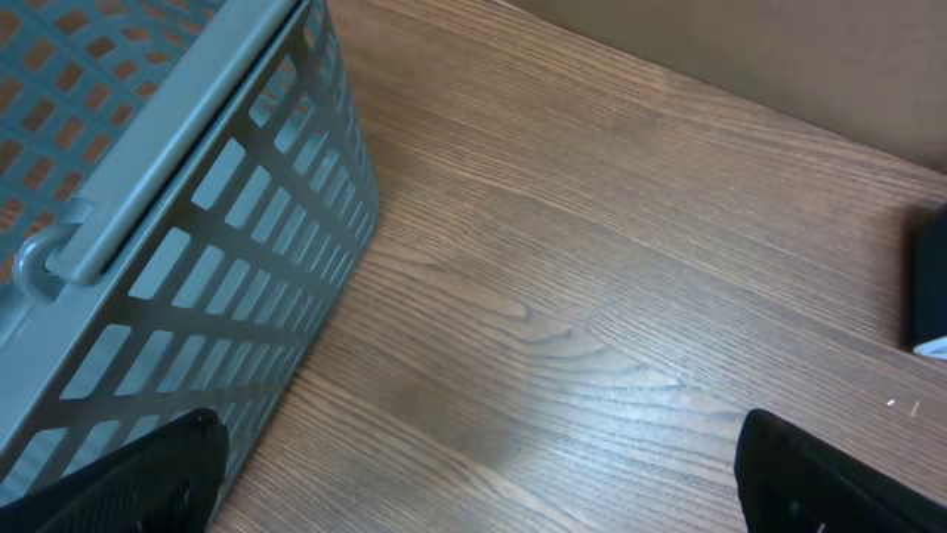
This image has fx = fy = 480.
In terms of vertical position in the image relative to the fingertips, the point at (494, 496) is further down.
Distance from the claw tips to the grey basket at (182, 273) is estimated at 0.13 m.
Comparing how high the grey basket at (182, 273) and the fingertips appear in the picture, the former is higher.
